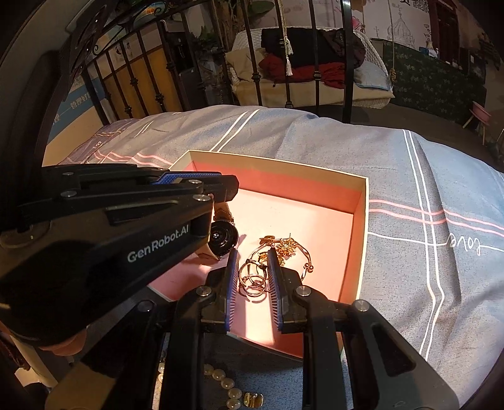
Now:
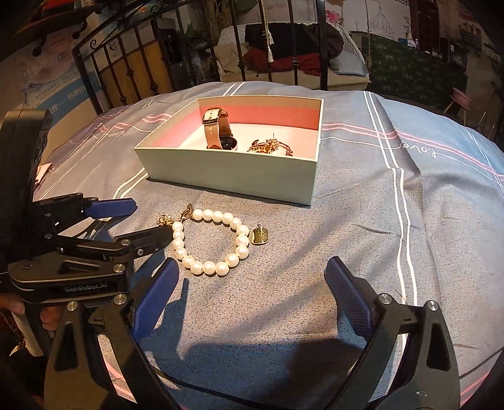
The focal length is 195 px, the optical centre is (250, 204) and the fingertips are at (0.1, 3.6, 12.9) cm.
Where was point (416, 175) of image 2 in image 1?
[455, 303]
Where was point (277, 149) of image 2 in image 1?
[293, 253]
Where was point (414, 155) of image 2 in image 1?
[460, 261]
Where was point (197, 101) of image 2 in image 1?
[190, 155]
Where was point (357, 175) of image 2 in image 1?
[390, 310]
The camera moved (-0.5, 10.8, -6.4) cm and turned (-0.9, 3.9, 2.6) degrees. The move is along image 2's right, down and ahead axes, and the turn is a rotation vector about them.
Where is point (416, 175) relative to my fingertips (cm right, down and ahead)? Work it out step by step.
Match in image 1: (455, 303)
Lens distortion: too large to triangulate
Estimated depth ≈ 15.3 cm
Right of the camera ≈ 18.1 cm
Down from the camera ≈ -3.1 cm
Offset = (right, down, depth) - fingertips = (18.1, -3.1, 15.3) - (0.1, 3.6, 12.9) = (18.0, -6.7, 2.4) cm
Between the fingers? no
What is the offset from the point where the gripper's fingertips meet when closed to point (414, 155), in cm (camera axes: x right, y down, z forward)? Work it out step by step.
Match in image 1: (460, 261)
Lens distortion: too large to triangulate
Estimated depth ≈ 17.7 cm
Right of the camera ≈ 20.9 cm
Down from the camera ≈ -6.2 cm
Offset = (right, down, depth) - fingertips = (20.9, -6.2, 17.7) - (0.1, 3.6, 12.9) = (20.8, -9.8, 4.8) cm
Between the fingers? no
